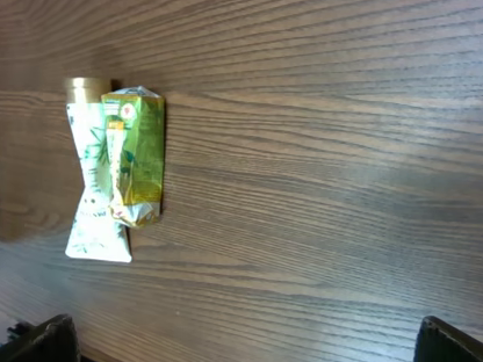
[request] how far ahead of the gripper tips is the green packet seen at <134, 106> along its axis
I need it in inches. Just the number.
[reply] 11.4
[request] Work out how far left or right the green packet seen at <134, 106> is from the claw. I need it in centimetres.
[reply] 10.7 to the left
